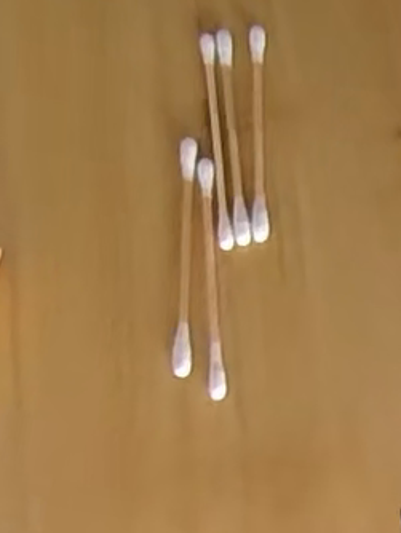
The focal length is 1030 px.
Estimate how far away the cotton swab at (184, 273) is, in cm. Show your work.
Edges: (187, 136), (181, 379)
Actual size ≈ 6.9 cm
Size in pixels = √((187 − 181)² + (379 − 136)²) = 243 px
Depth = focal length × actual size / size in pixels = 1030 × 6.9 / 243 = 29.2 cm
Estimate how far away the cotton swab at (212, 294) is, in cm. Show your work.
Edges: (207, 157), (218, 401)
Actual size ≈ 6.9 cm
Size in pixels = √((218 − 207)² + (401 − 157)²) = 244 px
Depth = focal length × actual size / size in pixels = 1030 × 6.9 / 244 = 29.1 cm
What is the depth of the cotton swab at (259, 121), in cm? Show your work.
Edges: (258, 24), (260, 244)
Actual size ≈ 6.6 cm
Size in pixels = √((260 − 258)² + (244 − 24)²) = 220 px
Depth = focal length × actual size / size in pixels = 1030 × 6.6 / 220 = 30.9 cm
